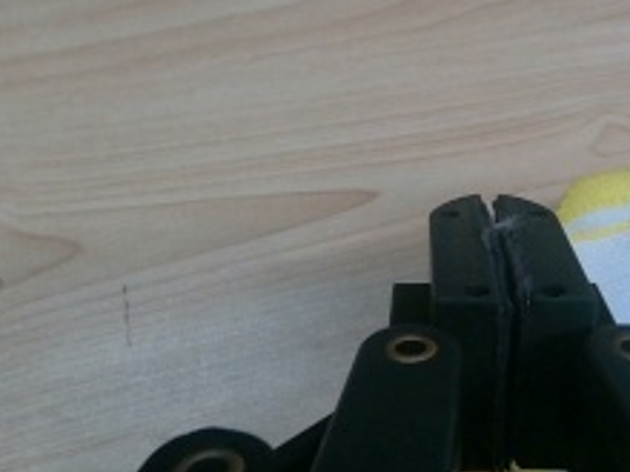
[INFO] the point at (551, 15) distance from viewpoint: 19 centimetres
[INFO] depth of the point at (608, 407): 6 centimetres
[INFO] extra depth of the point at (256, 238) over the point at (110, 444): 2 centimetres
